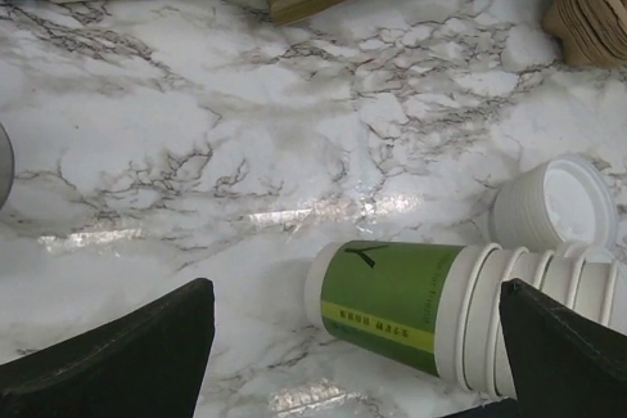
Measured at the fingertips, my distance to the lidless green cup is 136mm.
